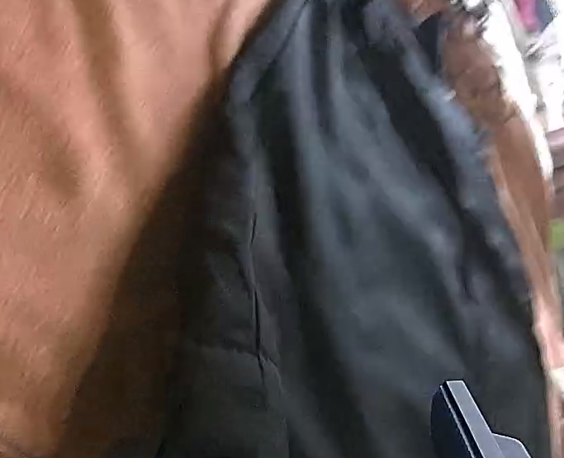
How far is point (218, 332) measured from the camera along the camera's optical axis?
129mm

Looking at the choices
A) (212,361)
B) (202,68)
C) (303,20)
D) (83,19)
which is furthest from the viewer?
(303,20)

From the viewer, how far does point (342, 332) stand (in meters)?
0.18

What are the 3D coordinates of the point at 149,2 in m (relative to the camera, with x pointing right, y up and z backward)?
(-0.054, 0.091, -0.185)

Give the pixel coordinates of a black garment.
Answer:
(353, 262)

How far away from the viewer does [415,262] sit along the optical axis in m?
0.30

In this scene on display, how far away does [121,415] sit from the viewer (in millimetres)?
120

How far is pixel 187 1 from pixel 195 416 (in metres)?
0.18

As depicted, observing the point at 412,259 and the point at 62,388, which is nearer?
the point at 62,388

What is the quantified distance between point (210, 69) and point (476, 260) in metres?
0.38

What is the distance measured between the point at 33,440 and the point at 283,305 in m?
0.10

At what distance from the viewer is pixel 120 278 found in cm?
13.2

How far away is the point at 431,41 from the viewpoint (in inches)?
25.77

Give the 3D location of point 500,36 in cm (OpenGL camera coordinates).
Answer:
(64.4, 58.6, -133.6)

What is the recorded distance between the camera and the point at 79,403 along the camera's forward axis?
0.11 m

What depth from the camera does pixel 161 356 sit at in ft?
0.45

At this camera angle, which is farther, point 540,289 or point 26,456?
point 540,289
